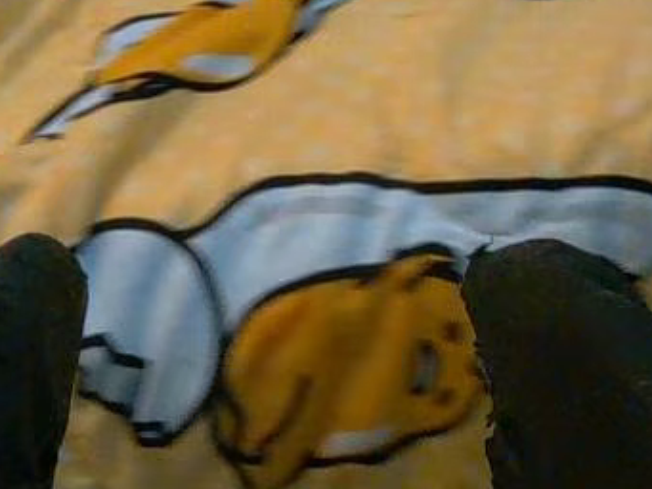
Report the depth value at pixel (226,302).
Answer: 36.6 cm
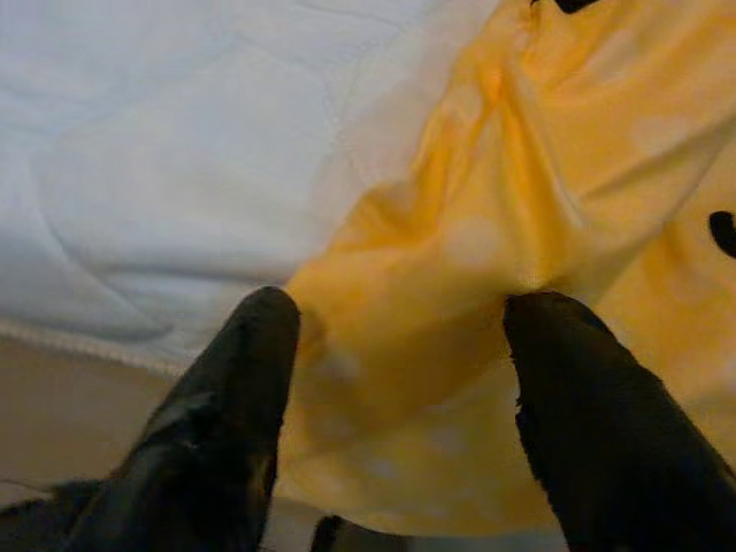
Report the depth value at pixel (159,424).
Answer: 6.2 cm
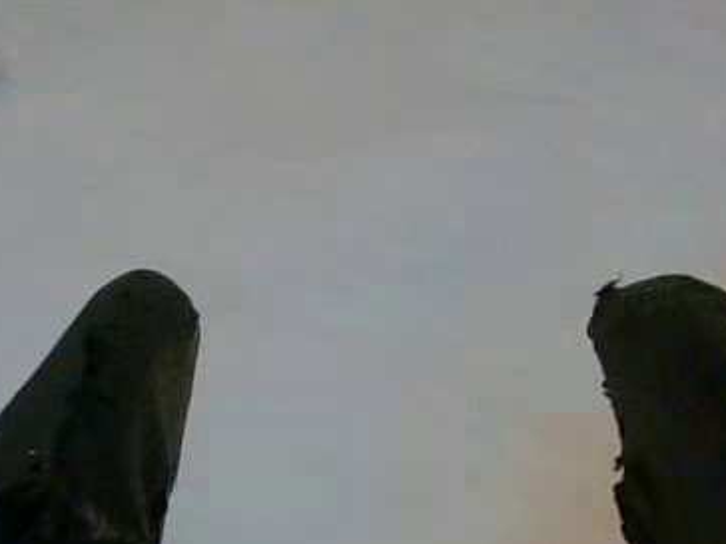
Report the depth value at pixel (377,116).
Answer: 42.1 cm
